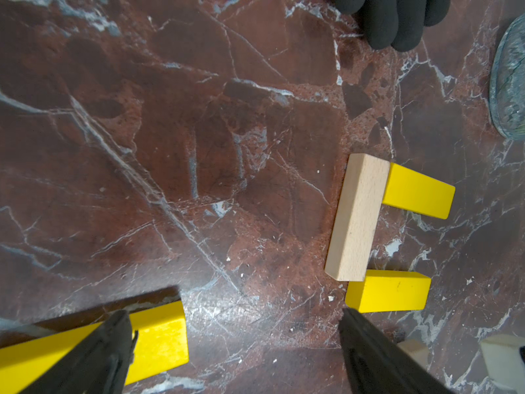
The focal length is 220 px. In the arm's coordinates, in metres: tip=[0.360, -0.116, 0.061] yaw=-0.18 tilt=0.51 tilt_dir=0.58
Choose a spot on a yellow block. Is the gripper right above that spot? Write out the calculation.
Yellow block: at (390, 290)
Where the gripper would land: (206, 271)
Gap right in the image ≈ 0.156 m
Gap up in the image ≈ -0.038 m
Image right, in the arm's axes = (cos(yaw), sin(yaw)) = (cos(-0.18), sin(-0.18)) = (0.984, -0.179)
Image up, in the arm's axes = (-sin(yaw), cos(yaw)) = (0.179, 0.984)
Move = gap right × image right + gap up × image up = 0.156 × (0.984, -0.179) + (-0.038) × (0.179, 0.984) = (0.147, -0.065) m
New position = tip + move = (0.360, -0.116) + (0.147, -0.065) = (0.507, -0.181) m
Length of the move = √(0.147² + (-0.065)²) = 0.161 m
Lined up (within 0.02 m)? 0.161 ≥ 0.02, so no
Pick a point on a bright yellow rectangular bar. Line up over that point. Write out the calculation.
Bright yellow rectangular bar: at (414, 192)
Where the gripper would land: (206, 271)
Gap right in the image ≈ 0.172 m
Gap up in the image ≈ 0.042 m
Image right, in the arm's axes = (cos(yaw), sin(yaw)) = (cos(-0.18), sin(-0.18)) = (0.984, -0.179)
Image up, in the arm's axes = (-sin(yaw), cos(yaw)) = (0.179, 0.984)
Move = gap right × image right + gap up × image up = 0.172 × (0.984, -0.179) + 0.042 × (0.179, 0.984) = (0.177, 0.011) m
New position = tip + move = (0.360, -0.116) + (0.177, 0.011) = (0.537, -0.105) m
Length of the move = √(0.177² + 0.011²) = 0.177 m
Lined up before the move (within 0.02 m)? 0.177 ≥ 0.02, so no
